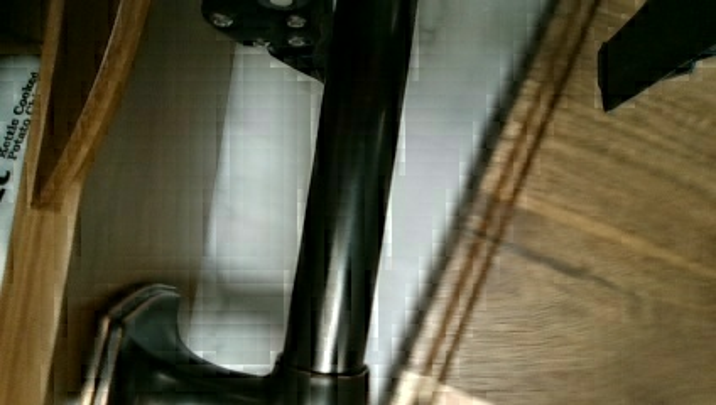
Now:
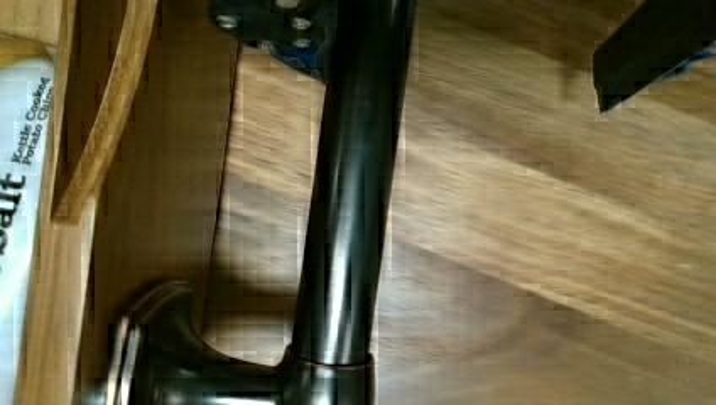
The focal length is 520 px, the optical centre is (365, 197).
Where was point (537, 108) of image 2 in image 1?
out of view
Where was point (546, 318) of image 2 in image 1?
out of view
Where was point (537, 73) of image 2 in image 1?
out of view
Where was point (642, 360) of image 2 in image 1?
out of view
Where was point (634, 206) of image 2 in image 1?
out of view
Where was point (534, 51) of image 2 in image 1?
out of view
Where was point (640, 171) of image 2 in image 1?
out of view
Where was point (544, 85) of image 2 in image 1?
out of view
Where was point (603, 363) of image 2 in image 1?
out of view
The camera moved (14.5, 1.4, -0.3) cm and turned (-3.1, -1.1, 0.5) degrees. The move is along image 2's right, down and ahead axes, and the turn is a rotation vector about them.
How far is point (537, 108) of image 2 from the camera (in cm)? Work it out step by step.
Match in image 1: out of view, so can't triangulate
Estimated depth ≈ 20.5 cm
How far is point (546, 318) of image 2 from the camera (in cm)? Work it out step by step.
Match in image 1: out of view, so can't triangulate
Estimated depth ≈ 20.5 cm
